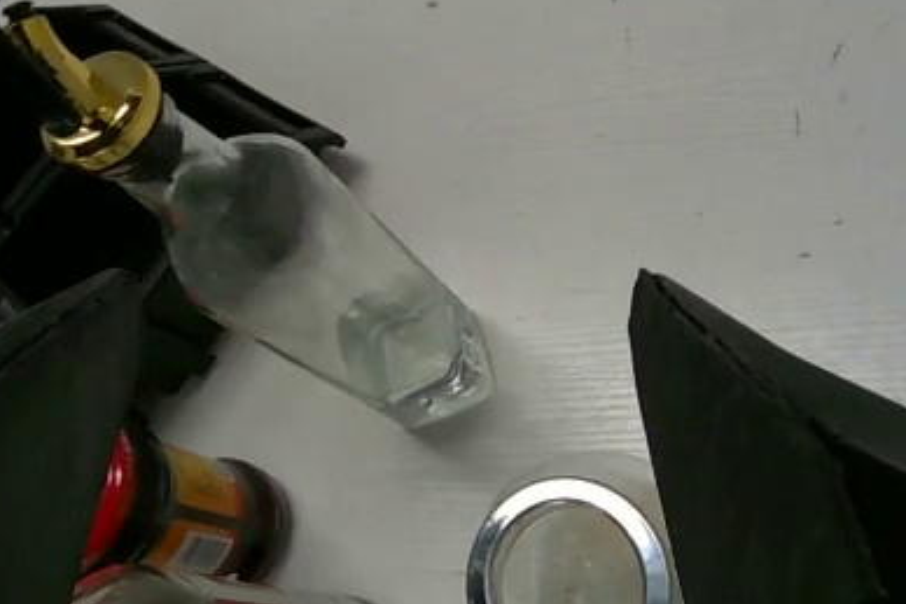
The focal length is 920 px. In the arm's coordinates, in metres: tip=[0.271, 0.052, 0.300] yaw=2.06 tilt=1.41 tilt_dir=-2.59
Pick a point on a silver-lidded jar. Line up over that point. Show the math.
Silver-lidded jar: at (570, 577)
Where the gripper would land: (618, 498)
Gap right in the image ≈ -0.019 m
Gap up in the image ≈ -0.024 m
Image right, in the arm's axes = (cos(yaw), sin(yaw)) = (cos(2.06), sin(2.06)) = (-0.470, 0.883)
Image up, in the arm's axes = (-sin(yaw), cos(yaw)) = (-0.883, -0.470)
Move = gap right * image right + gap up * image up = -0.019 * (-0.470, 0.883) + (-0.024) * (-0.883, -0.470) = (0.030, -0.005) m
Target = tip + move = (0.271, 0.052) + (0.030, -0.005) = (0.301, 0.047) m
Distance to move = sqrt(0.030^2 + (-0.005)^2) = 0.030 m
Lined up to begin with (within 0.02 m)? 0.030 >= 0.02, so no
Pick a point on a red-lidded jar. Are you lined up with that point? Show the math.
Red-lidded jar: at (180, 511)
Where the gripper would land: (618, 498)
Gap right in the image ≈ -0.181 m
Gap up in the image ≈ 0.008 m
Image right, in the arm's axes = (cos(yaw), sin(yaw)) = (cos(2.06), sin(2.06)) = (-0.470, 0.883)
Image up, in the arm's axes = (-sin(yaw), cos(yaw)) = (-0.883, -0.470)
Move = gap right * image right + gap up * image up = -0.181 * (-0.470, 0.883) + 0.008 * (-0.883, -0.470) = (0.078, -0.164) m
Target = tip + move = (0.271, 0.052) + (0.078, -0.164) = (0.349, -0.112) m
Distance to move = sqrt(0.078^2 + (-0.164)^2) = 0.182 m
Lined up (within 0.02 m)? 0.182 >= 0.02, so no
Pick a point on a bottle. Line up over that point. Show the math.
Bottle: at (279, 250)
Where the gripper would land: (618, 498)
Gap right in the image ≈ -0.087 m
Gap up in the image ≈ 0.069 m
Image right, in the arm's axes = (cos(yaw), sin(yaw)) = (cos(2.06), sin(2.06)) = (-0.470, 0.883)
Image up, in the arm's axes = (-sin(yaw), cos(yaw)) = (-0.883, -0.470)
Move = gap right * image right + gap up * image up = -0.087 * (-0.470, 0.883) + 0.069 * (-0.883, -0.470) = (-0.020, -0.109) m
Target = tip + move = (0.271, 0.052) + (-0.020, -0.109) = (0.251, -0.057) m
Distance to move = sqrt((-0.020)^2 + (-0.109)^2) = 0.111 m
Lined up to begin with (within 0.02 m)? 0.111 >= 0.02, so no
